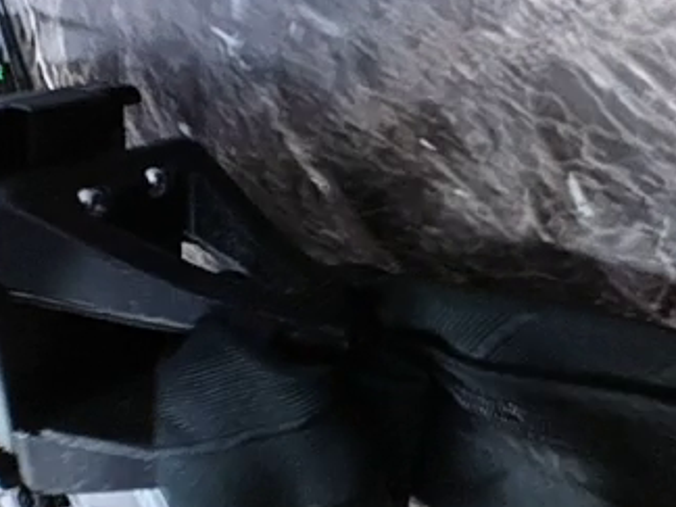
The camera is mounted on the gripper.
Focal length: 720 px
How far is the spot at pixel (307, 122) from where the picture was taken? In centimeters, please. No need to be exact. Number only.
16
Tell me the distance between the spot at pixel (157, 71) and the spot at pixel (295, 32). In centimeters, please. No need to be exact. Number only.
10
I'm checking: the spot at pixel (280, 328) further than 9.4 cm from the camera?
Yes
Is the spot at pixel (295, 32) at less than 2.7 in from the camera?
No
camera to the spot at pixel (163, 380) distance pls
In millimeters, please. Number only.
131
